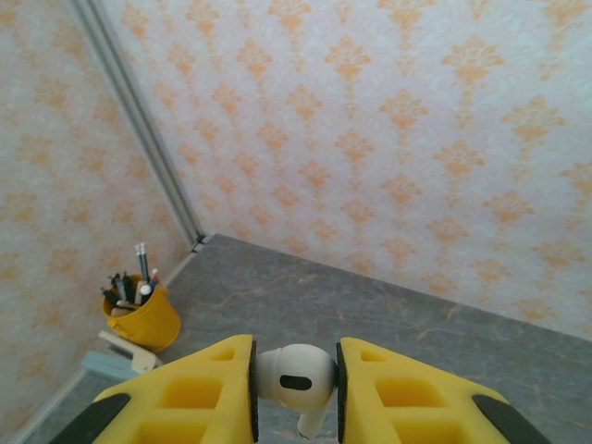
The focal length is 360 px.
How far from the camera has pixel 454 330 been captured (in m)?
0.589

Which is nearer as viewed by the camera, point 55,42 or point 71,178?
point 55,42

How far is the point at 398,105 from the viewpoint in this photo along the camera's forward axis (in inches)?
17.95

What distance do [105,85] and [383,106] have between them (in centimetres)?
49.7

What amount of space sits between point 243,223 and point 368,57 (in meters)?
0.462

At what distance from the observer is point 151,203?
787 millimetres

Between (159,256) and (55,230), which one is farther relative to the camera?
(159,256)

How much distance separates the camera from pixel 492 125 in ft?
1.366

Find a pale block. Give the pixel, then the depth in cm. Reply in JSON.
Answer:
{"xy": [115, 359], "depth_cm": 61.2}

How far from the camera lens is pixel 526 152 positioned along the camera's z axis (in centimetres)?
41.7

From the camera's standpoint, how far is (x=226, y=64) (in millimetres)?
544

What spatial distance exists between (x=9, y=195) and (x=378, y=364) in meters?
0.664

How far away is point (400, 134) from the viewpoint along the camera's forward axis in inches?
18.91

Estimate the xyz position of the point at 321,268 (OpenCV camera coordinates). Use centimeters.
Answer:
(4.4, 10.1, 73.7)

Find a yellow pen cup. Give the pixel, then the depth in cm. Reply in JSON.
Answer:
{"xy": [143, 317], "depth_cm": 59.5}

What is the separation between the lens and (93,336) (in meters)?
0.724

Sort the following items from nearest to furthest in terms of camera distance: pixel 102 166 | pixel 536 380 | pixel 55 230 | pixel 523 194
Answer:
pixel 523 194 → pixel 536 380 → pixel 55 230 → pixel 102 166

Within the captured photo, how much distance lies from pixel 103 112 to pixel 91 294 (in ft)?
1.145

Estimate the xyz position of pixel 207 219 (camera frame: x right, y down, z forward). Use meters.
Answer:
(-0.218, 0.002, 0.858)
